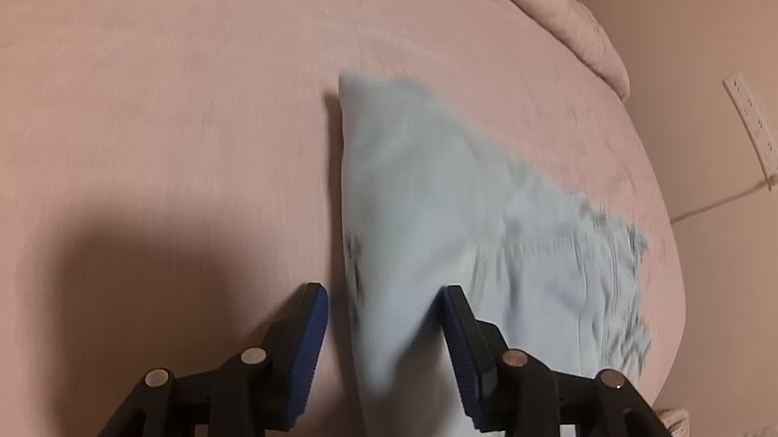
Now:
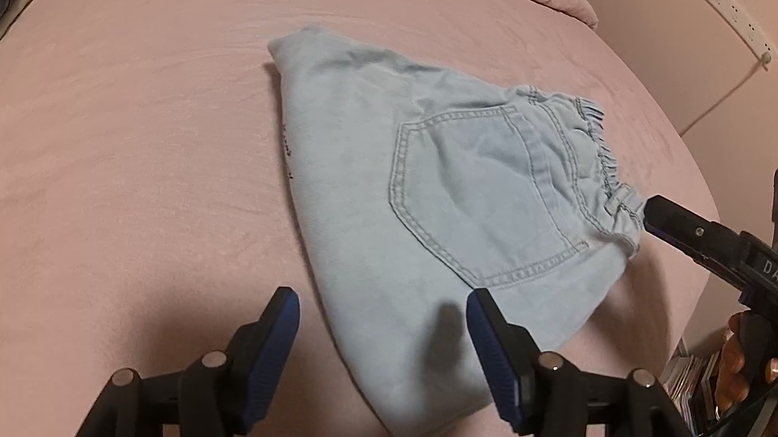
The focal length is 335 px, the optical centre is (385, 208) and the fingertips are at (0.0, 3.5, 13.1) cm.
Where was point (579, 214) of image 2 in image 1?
[599, 353]
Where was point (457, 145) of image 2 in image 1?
[530, 282]
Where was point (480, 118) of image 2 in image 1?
[556, 249]
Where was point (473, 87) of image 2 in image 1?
[556, 201]
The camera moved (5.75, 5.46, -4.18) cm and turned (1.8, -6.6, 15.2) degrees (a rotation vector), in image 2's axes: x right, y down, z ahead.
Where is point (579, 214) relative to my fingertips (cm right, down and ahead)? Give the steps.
Same point in image 1: (599, 353)
Lens distortion: too large to triangulate
Depth by eye ≈ 18.4 cm
Right of the camera ≈ 12.1 cm
Down from the camera ≈ 0.4 cm
From the fingertips = (right, down, depth) − fingertips = (12.1, 0.4, 18.4) − (0.0, 3.5, 13.1) = (12.1, -3.1, 5.3) cm
Between the fingers? no
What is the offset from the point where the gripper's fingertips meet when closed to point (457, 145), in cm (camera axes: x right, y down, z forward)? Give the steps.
Same point in image 1: (530, 282)
Lens distortion: too large to triangulate
Depth by eye ≈ 17.9 cm
Right of the camera ≈ 4.0 cm
Down from the camera ≈ -3.4 cm
From the fingertips = (right, down, depth) − fingertips = (4.0, -3.4, 17.9) − (0.0, 3.5, 13.1) = (4.0, -6.9, 4.8) cm
Between the fingers? no
